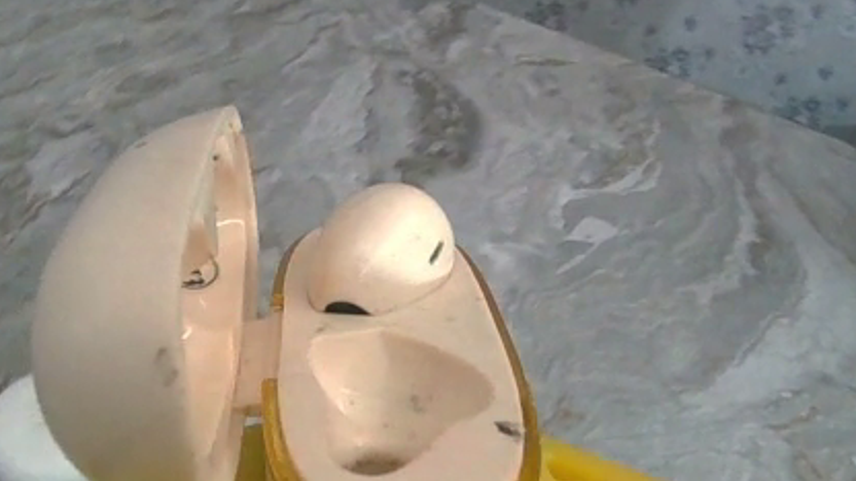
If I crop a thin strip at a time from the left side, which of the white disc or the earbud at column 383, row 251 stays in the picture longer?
The earbud.
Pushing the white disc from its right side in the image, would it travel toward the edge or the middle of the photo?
The edge.
